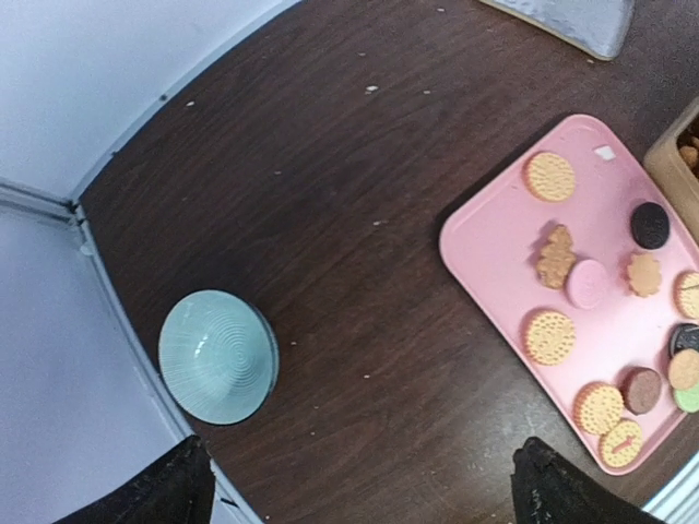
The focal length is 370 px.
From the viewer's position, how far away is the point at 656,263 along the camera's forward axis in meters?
0.267

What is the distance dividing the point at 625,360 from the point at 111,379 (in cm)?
53.5

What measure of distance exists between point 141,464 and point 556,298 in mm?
436

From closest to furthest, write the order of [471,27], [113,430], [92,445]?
[92,445]
[113,430]
[471,27]

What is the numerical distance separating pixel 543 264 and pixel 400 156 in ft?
0.528

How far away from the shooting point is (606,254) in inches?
11.29

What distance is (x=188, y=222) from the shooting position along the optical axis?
0.355 meters

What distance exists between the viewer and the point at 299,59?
0.356 meters

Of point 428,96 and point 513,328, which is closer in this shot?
point 513,328

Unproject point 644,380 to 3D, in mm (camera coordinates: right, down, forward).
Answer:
(259, 97, 255)

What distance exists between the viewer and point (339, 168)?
335 mm

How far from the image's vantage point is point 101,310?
15.35 inches

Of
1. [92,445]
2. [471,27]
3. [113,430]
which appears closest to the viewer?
[92,445]

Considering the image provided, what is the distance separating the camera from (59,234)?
0.384 metres

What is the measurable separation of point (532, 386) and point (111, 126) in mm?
562

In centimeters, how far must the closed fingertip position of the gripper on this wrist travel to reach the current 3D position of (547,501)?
5.1

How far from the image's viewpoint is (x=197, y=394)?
28.7 centimetres

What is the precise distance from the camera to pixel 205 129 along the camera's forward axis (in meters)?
0.364

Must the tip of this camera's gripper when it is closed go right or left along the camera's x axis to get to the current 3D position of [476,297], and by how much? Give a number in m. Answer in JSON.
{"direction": "right", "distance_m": 0.096}

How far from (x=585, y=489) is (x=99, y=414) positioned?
40.8 centimetres

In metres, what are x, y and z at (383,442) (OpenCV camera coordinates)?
(0.022, 0.151, 0.304)

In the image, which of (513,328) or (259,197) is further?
(259,197)

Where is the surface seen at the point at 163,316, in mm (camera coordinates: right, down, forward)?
(-207, 45, 349)

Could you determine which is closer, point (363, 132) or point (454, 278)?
point (454, 278)

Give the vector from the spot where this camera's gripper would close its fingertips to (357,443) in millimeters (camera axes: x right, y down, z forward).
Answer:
(-3, 101, 215)

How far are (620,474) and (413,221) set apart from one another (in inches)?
12.57

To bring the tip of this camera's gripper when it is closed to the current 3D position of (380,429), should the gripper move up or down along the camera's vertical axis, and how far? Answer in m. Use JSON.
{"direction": "down", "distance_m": 0.086}
